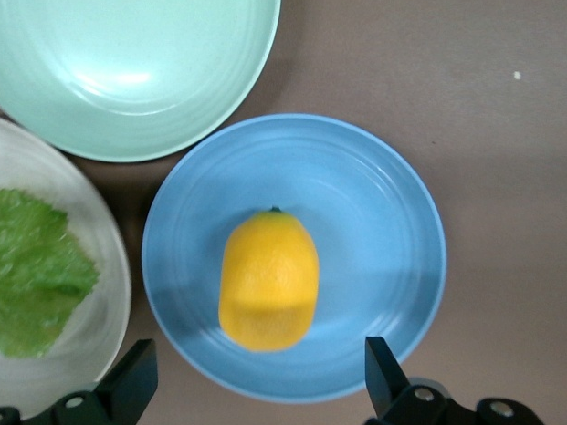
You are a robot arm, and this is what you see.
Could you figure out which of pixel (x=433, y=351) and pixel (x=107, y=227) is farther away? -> Pixel (x=433, y=351).
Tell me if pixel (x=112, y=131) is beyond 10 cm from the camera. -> Yes.
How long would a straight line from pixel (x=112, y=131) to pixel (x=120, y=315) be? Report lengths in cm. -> 12 cm.
